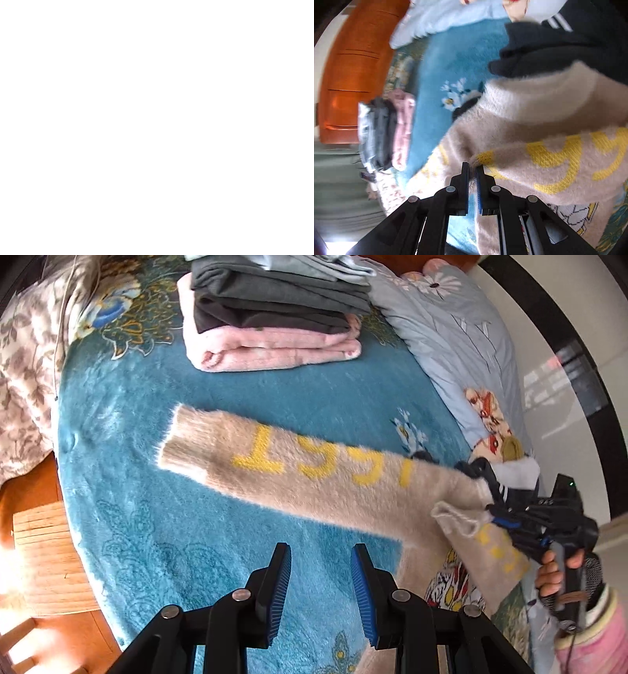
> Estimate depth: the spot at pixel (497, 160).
12.2 centimeters
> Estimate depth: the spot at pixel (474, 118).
16.6 centimeters
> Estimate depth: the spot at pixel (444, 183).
26.6 centimeters
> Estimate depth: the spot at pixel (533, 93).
11.3 centimeters
